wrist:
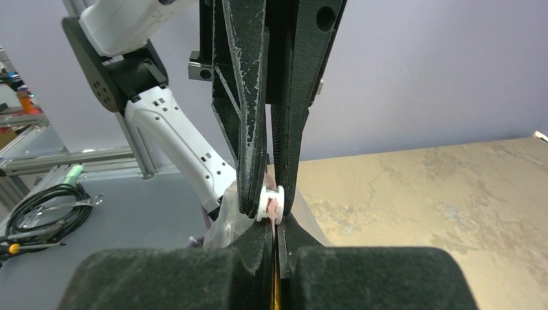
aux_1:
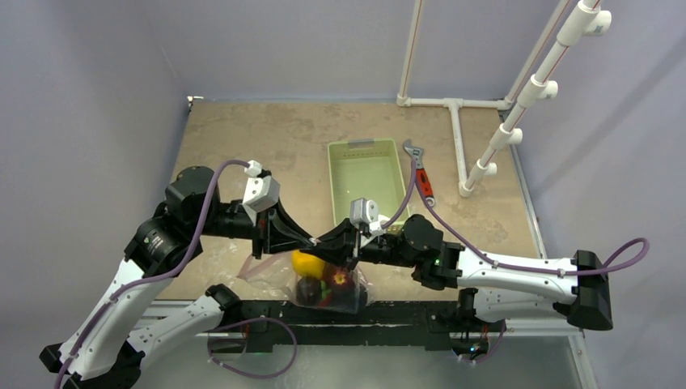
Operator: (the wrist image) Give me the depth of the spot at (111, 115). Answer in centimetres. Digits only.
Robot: 75.0
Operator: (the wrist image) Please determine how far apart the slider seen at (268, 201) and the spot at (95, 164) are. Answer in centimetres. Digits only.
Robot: 85.3
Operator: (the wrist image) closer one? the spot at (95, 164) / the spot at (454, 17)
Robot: spot at (454, 17)
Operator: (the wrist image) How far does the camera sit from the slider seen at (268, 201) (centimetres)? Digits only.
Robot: 11.0
